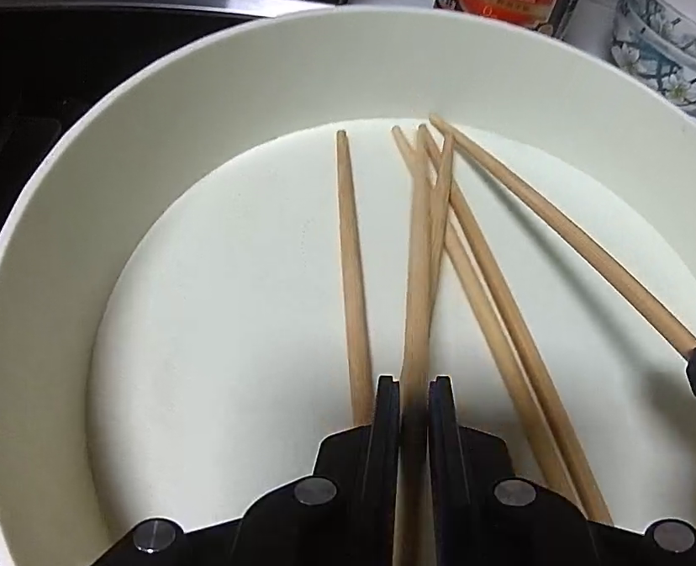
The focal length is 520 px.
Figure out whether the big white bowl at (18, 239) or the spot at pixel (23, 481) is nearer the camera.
the spot at pixel (23, 481)

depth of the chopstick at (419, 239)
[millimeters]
198 millimetres

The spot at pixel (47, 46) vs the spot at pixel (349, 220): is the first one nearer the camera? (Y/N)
N

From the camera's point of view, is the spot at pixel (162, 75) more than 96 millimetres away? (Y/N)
Y

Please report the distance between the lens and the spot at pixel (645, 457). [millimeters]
159 millimetres

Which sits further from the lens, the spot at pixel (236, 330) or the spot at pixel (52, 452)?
the spot at pixel (236, 330)

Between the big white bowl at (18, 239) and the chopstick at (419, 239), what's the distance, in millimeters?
142 millimetres

